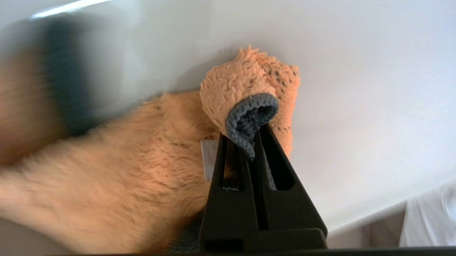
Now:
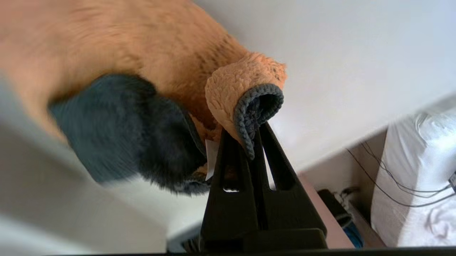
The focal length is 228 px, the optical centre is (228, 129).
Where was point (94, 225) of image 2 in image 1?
out of view
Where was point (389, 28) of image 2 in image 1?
out of view
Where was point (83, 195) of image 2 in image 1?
out of view
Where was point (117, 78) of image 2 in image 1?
moved
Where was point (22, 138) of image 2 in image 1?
out of view
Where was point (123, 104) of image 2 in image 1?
moved
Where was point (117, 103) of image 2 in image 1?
moved
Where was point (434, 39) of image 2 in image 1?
out of view
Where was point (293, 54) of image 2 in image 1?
out of view
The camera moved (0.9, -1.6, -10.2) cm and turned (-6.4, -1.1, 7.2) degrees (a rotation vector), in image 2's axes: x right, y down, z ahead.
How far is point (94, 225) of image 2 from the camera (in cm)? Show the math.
Same point in image 1: out of view, so can't triangulate
Depth ~ 18.1 cm
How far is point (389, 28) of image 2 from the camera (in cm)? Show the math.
Same point in image 1: out of view, so can't triangulate
Depth ~ 17.5 cm
